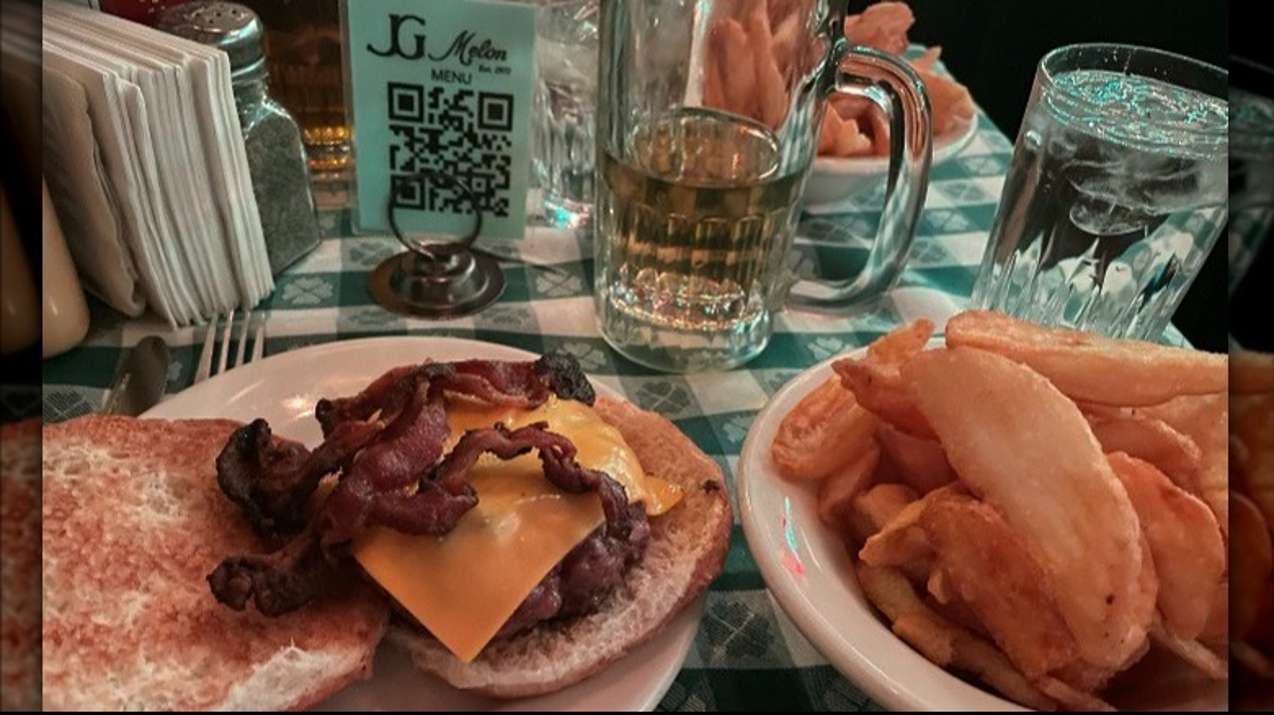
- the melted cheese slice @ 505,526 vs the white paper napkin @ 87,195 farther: The white paper napkin.
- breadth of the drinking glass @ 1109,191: 88 millimetres.
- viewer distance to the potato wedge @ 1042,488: 409 millimetres.
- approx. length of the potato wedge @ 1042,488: 98 millimetres.
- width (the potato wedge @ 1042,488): 32 millimetres.
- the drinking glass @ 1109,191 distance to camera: 580 millimetres.
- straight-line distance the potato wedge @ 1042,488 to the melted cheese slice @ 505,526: 154 millimetres.
